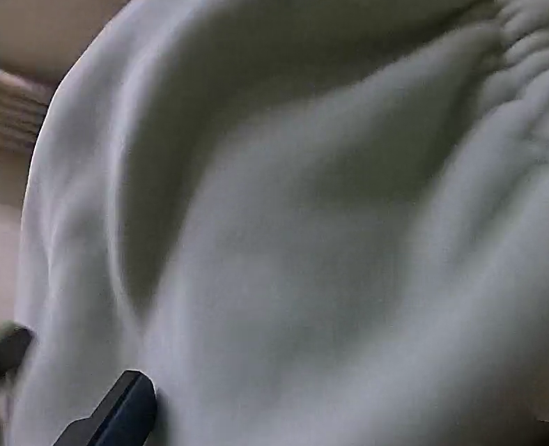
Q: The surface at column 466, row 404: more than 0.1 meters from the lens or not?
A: No.
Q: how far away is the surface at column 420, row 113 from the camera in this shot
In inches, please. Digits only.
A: 3.7
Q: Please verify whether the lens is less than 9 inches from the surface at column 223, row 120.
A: Yes.
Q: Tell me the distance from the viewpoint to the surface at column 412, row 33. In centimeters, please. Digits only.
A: 10.4
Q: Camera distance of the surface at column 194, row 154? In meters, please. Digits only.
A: 0.120
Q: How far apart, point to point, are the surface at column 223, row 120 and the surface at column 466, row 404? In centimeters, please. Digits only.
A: 9.3
